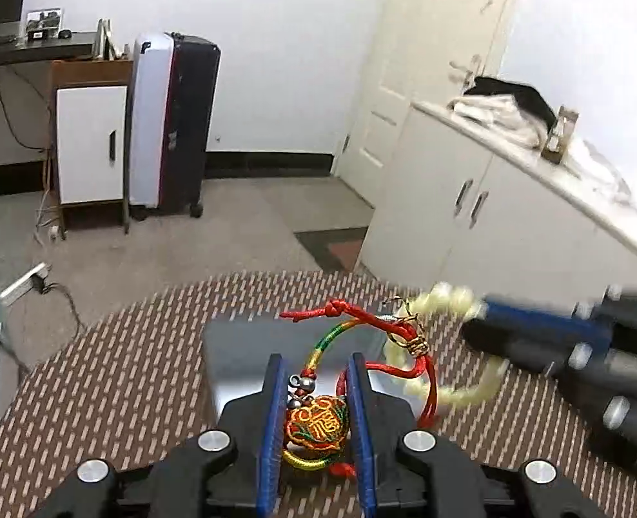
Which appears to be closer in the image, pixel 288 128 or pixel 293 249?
pixel 293 249

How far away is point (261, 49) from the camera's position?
1.914 m

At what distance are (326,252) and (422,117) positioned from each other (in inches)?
30.06

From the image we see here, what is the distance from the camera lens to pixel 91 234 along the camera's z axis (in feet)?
4.799

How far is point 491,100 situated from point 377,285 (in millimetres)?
1119

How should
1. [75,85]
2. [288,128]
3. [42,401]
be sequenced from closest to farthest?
[42,401]
[75,85]
[288,128]

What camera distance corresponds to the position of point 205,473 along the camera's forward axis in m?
0.065

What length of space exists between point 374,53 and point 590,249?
178.6cm

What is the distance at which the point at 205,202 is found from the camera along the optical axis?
1.905 meters

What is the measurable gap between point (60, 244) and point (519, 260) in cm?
162.5

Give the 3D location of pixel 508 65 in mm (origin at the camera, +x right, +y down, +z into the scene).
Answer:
(780, -800, 1371)

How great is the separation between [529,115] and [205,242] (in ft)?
4.381

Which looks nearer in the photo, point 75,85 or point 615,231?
point 615,231

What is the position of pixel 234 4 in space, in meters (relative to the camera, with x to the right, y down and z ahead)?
(-0.421, -1.288, 1.687)

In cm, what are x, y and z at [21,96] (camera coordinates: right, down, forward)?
(-141.9, -79.1, 140.1)

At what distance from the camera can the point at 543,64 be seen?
1227mm

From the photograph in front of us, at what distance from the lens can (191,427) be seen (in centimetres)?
24.0

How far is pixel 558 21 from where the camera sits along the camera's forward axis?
1122mm

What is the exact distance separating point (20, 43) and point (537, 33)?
2.033 metres

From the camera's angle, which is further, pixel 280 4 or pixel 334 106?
pixel 334 106

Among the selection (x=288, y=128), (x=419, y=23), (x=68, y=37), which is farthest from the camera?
(x=288, y=128)

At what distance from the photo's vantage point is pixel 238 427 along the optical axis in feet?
0.264

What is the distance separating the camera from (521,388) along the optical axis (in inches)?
13.38
